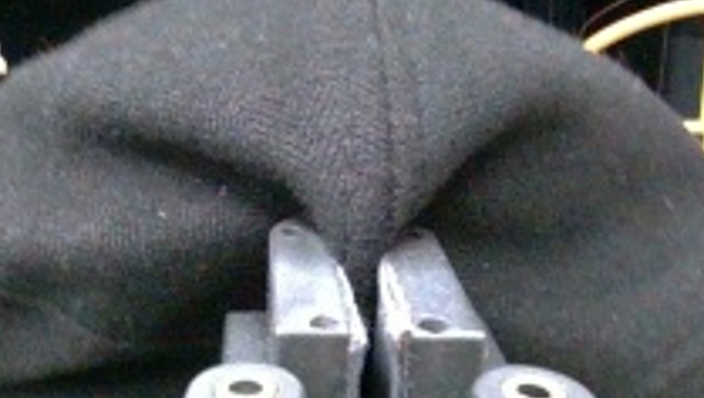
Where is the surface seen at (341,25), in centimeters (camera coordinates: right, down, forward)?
(-0.2, -2.9, 12.3)

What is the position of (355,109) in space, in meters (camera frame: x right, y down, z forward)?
(0.000, -0.013, 0.106)

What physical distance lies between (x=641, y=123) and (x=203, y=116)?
7.5cm

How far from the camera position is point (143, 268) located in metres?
0.106

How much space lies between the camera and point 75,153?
11.2 centimetres

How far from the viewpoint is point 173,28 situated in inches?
5.02

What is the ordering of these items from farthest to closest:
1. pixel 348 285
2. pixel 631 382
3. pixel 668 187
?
pixel 668 187, pixel 631 382, pixel 348 285

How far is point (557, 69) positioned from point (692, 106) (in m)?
1.505

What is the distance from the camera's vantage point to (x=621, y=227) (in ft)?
0.424

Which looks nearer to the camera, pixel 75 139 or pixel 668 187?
pixel 75 139

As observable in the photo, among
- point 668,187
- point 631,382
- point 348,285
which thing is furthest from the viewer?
point 668,187

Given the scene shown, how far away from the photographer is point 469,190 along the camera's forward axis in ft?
0.392

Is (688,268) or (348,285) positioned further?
(688,268)

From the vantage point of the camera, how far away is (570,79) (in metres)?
0.122

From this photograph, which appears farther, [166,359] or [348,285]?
[166,359]

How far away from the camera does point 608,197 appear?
0.421 feet

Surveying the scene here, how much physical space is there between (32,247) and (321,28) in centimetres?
5.8

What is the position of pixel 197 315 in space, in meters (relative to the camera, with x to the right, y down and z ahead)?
(-0.025, 0.019, 0.115)

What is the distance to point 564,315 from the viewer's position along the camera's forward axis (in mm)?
118

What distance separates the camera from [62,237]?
4.12 inches

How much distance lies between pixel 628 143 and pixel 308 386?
0.076 metres
